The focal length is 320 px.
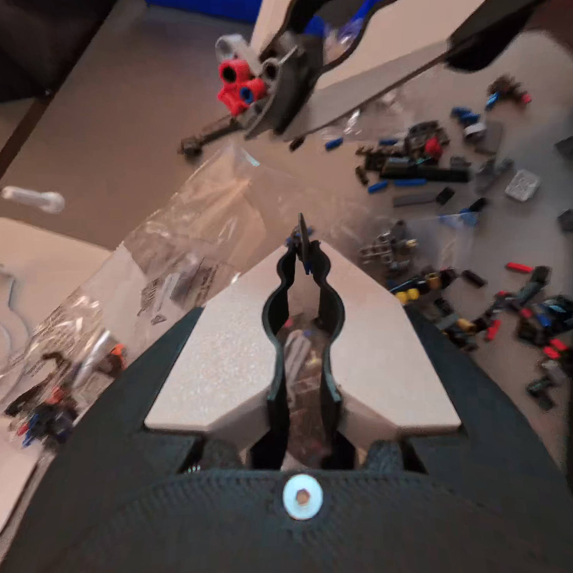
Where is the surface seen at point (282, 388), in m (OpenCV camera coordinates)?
(-0.001, 0.024, 0.075)

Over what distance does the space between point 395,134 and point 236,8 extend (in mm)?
219

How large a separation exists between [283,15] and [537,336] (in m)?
0.23

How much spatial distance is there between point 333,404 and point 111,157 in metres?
0.33

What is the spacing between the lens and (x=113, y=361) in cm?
22.8

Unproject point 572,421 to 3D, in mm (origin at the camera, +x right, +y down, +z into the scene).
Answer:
(175, 82, 184)

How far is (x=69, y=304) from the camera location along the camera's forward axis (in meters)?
0.23

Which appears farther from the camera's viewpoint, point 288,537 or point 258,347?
point 258,347

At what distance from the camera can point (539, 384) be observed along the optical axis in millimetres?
192

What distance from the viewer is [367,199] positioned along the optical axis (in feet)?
0.83

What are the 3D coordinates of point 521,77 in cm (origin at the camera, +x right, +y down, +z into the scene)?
(21.0, -18.7, 26.3)

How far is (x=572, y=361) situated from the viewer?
0.19m

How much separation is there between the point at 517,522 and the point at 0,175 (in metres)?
0.44

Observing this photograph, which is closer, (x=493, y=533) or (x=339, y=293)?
(x=493, y=533)

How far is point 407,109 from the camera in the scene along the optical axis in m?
0.27

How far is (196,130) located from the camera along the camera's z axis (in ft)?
0.99

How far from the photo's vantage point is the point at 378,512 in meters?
0.05

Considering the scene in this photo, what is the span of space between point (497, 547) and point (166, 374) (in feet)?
0.22

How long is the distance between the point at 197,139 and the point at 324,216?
142 millimetres

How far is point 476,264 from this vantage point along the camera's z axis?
225 millimetres
